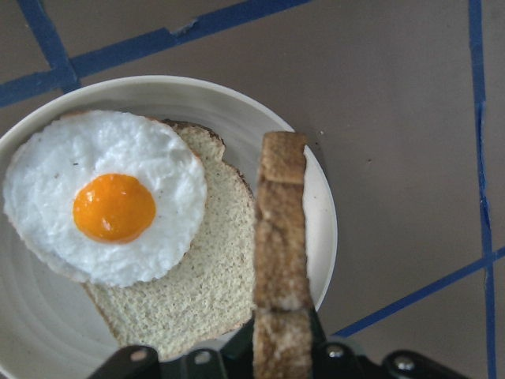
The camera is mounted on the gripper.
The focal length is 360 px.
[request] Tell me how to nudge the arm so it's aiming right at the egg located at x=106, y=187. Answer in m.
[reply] left by 0.080 and up by 0.059
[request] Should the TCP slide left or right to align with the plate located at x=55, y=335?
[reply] left
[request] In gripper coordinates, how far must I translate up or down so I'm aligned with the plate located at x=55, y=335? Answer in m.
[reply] down by 0.028
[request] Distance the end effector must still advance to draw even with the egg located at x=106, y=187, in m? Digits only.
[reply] 0.013
